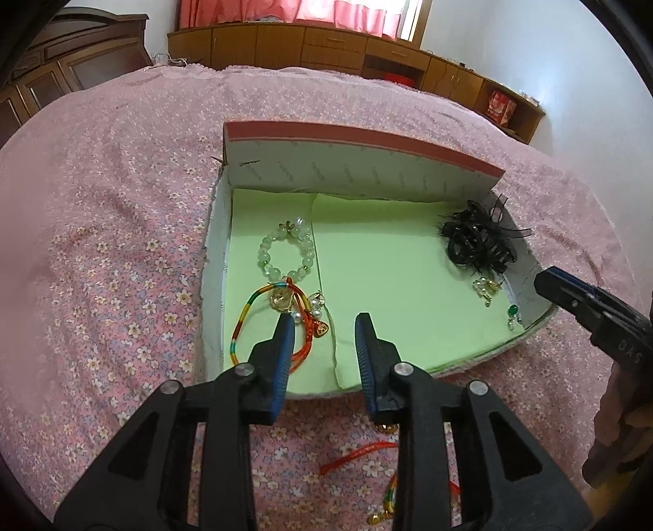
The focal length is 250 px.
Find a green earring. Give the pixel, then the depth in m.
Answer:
(512,315), 0.192 m

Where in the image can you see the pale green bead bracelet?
[286,253]

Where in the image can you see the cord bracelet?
(245, 315)

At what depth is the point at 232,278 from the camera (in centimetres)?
17.1

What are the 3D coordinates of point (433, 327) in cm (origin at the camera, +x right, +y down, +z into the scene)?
(8.5, 5.0, 17.4)

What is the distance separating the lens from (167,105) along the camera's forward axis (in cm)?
34.6

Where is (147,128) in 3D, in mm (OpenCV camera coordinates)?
(-286, -219, 295)

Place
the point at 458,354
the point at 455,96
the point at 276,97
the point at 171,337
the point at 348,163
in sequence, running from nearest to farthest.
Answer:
the point at 171,337, the point at 458,354, the point at 348,163, the point at 276,97, the point at 455,96

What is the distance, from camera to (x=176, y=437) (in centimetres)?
4.8

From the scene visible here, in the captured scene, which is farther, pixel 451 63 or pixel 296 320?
pixel 451 63

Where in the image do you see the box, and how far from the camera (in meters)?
[359,163], 0.194 meters

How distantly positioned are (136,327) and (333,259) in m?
0.155

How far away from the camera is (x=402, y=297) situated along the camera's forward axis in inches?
7.32

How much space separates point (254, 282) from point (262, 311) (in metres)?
0.023

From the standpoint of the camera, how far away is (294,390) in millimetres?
133

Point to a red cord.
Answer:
(359, 454)

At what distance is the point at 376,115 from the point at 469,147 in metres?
0.193

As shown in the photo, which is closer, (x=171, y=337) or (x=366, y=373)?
(x=366, y=373)

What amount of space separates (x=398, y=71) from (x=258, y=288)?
2424 millimetres

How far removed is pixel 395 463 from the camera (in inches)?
4.39

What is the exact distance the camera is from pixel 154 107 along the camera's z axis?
0.337 m

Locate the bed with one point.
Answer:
(102,253)

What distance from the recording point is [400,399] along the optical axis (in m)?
0.067
